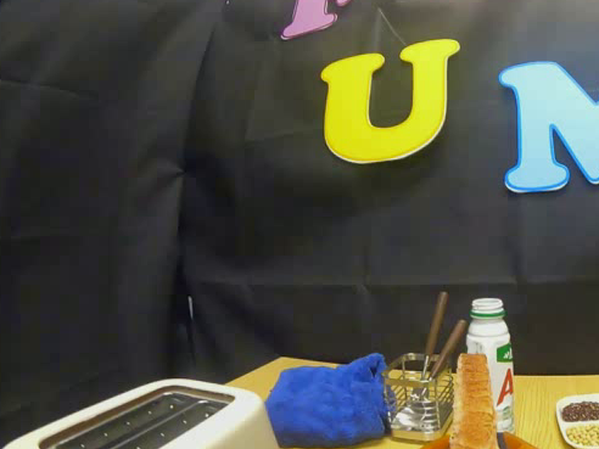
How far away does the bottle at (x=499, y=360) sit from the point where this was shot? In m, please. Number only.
0.380
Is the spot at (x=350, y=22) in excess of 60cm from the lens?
Yes
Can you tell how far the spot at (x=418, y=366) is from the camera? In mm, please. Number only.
514
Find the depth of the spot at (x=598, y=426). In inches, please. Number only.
12.6
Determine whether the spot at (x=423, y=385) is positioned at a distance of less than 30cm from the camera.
No
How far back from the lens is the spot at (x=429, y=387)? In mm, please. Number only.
452
